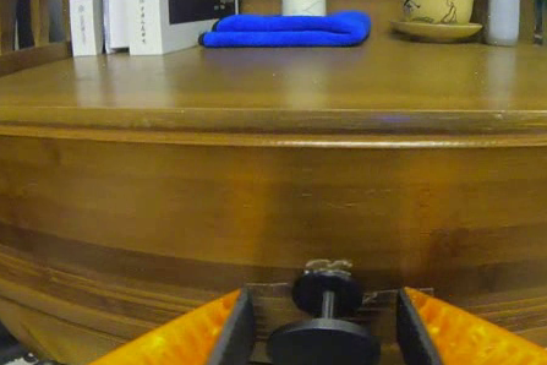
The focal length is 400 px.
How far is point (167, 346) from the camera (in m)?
0.094
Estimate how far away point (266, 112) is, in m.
0.131
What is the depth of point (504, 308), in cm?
13.6
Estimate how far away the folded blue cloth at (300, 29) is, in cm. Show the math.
Physical span: about 14.3 cm
Edges: (204, 32), (369, 28)
Span in pixels = sqrt((369 - 204)^2 + (32 - 28)^2) = 165 px
Distance from the camera = focal length * physical span / span in pixels = 400 * 14.3 / 165 = 34.7 cm
